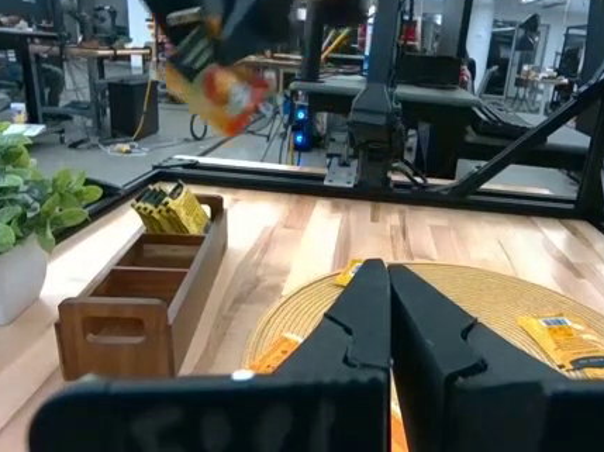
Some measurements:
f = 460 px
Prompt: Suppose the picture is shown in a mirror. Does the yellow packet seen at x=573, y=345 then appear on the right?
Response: no

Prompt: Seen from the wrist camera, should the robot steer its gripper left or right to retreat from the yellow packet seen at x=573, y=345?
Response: left

